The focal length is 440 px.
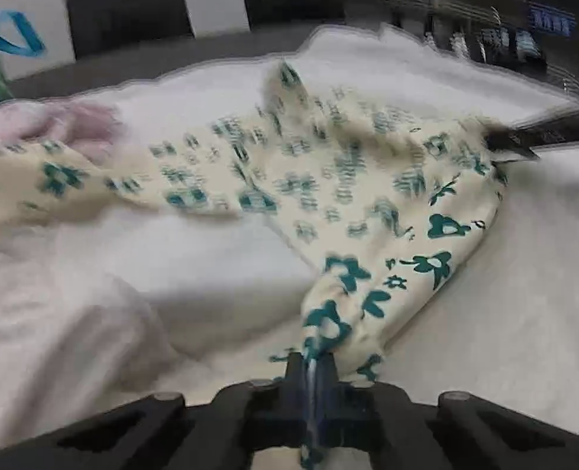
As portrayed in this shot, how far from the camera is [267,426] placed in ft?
0.297

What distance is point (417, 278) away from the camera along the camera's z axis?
225 millimetres

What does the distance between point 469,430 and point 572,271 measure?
253 mm

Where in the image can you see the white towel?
(15, 317)

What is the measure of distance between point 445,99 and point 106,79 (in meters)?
0.560

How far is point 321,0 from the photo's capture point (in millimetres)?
1698

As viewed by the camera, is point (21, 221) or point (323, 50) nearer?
point (21, 221)

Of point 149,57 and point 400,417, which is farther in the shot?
point 149,57

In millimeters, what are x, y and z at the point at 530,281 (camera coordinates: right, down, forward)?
(160, 29, 259)

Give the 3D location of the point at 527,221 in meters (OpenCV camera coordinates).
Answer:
(0.192, -0.013, 0.318)

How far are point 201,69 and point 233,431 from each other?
2.201 ft

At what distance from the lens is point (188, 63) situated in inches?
29.88

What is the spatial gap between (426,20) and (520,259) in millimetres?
682

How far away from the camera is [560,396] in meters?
0.182

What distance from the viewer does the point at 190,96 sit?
0.567 m

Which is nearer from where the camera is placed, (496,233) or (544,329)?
(544,329)

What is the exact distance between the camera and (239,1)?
2559 millimetres

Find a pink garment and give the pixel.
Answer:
(32,134)

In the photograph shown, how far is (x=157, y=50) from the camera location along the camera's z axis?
88.8 centimetres
